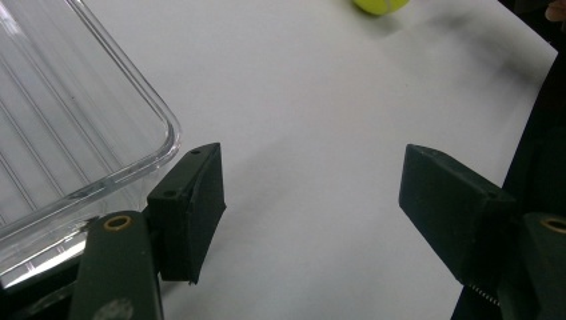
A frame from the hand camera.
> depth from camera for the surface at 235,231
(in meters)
0.142
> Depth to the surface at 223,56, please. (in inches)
7.7
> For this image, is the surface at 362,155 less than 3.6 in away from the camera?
No.
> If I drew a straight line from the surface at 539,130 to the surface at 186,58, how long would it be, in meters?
0.348
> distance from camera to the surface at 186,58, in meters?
0.183
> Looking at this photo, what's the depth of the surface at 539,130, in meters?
0.296
